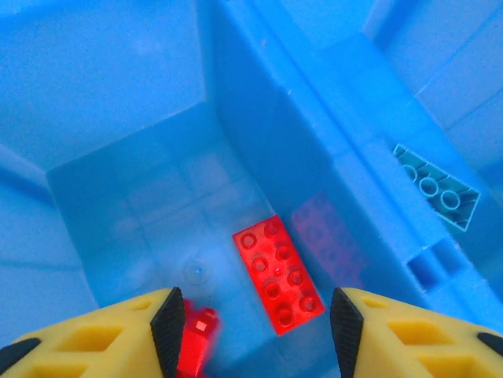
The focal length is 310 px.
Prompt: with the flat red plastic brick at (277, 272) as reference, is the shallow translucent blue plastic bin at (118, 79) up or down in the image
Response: up

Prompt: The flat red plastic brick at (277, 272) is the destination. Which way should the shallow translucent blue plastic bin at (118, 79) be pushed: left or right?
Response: right

